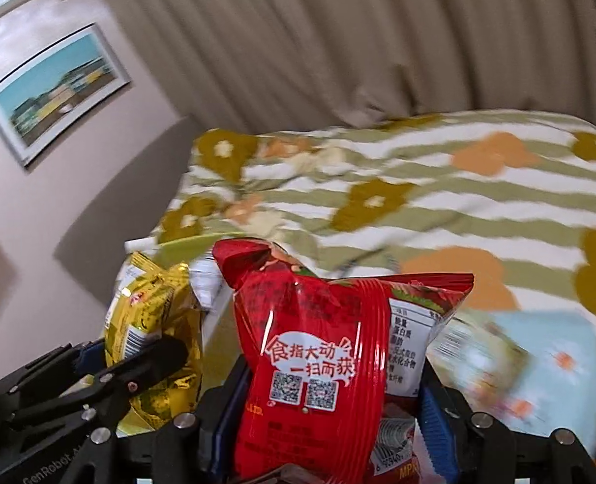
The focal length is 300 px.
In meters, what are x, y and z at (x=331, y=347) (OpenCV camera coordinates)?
(0.008, 0.027, 0.074)

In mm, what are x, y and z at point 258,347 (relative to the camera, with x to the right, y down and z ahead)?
(-11, 28, 76)

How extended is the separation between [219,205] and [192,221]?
13.1 cm

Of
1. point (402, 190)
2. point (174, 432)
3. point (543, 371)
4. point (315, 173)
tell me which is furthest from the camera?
point (315, 173)

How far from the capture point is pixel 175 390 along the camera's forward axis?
140 millimetres

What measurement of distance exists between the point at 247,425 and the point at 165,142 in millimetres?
1708

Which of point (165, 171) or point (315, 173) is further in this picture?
point (165, 171)

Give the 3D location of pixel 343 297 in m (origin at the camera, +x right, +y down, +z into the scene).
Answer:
(0.013, 0.015, 0.083)

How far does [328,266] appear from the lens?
2.441 feet

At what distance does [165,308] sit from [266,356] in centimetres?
8.0

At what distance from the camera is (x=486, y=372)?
198mm

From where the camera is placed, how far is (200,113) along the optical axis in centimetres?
161.5

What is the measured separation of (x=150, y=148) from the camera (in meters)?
1.428

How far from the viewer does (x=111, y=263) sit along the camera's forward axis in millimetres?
1236

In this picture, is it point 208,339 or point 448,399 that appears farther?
point 208,339

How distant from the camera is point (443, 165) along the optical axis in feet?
2.685

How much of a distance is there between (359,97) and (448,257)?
3.012 feet

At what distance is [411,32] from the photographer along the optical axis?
2.971ft

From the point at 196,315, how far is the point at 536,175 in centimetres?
85.5

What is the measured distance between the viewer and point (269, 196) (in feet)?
3.827

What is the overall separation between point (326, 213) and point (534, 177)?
0.624 meters

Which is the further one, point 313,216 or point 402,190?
point 313,216

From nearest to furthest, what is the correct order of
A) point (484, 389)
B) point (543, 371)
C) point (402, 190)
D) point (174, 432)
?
point (174, 432) < point (484, 389) < point (543, 371) < point (402, 190)
